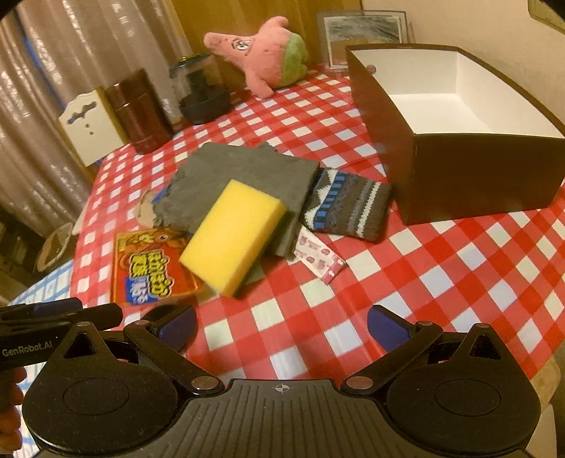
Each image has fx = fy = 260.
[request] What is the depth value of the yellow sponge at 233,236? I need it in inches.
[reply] 10.2
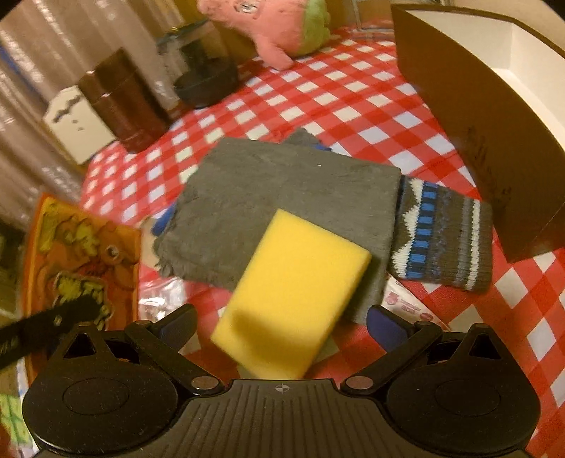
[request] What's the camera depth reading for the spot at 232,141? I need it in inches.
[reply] 9.2
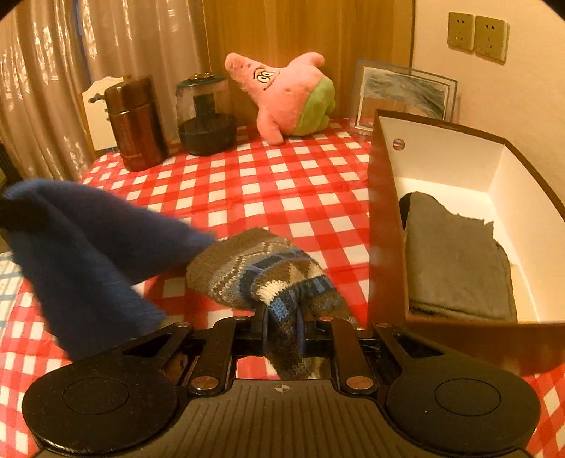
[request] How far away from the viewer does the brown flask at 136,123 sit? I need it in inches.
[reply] 16.8
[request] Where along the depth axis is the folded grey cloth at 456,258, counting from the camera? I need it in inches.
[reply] 9.1
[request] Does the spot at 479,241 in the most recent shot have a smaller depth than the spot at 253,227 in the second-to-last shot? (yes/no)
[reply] No
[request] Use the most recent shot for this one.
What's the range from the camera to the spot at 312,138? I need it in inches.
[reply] 20.6
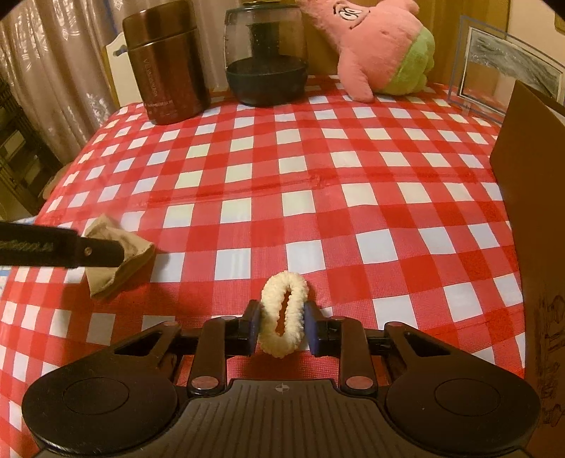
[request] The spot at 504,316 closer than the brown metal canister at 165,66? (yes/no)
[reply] Yes
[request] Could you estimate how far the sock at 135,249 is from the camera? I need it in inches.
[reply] 7.1
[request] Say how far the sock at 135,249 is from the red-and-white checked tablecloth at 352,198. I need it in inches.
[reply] 7.2
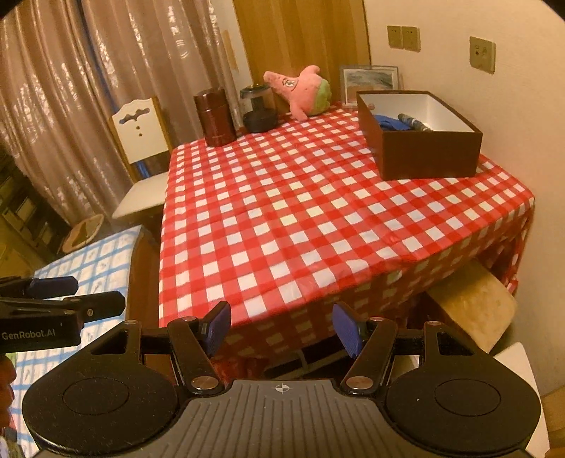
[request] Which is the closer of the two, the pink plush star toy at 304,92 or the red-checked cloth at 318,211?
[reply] red-checked cloth
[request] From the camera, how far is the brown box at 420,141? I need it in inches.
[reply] 17.9
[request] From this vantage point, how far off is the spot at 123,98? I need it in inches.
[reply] 51.2
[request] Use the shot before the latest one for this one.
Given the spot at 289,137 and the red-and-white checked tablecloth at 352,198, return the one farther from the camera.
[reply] spot at 289,137
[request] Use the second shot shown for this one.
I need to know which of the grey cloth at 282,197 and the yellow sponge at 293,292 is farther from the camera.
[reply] grey cloth
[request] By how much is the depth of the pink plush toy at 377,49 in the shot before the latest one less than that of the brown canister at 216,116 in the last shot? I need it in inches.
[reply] 19.3
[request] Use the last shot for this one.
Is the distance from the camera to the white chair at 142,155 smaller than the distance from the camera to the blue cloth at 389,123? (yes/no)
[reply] No
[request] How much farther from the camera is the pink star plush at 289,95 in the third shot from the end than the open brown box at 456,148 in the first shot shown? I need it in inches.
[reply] 10.5
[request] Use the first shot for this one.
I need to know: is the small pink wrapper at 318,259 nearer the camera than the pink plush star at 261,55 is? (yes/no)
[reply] Yes
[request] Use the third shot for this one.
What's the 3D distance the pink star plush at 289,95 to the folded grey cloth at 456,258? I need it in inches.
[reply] 15.8
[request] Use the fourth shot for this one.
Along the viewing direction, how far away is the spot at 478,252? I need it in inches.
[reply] 6.8
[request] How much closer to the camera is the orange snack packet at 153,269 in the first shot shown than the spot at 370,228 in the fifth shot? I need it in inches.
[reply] 6.8
